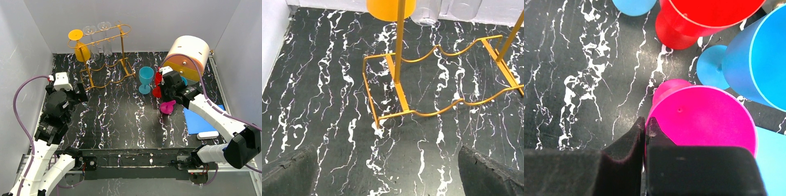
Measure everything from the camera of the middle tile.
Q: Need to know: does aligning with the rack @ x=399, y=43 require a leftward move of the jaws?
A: no
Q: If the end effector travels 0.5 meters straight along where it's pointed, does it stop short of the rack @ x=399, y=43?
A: no
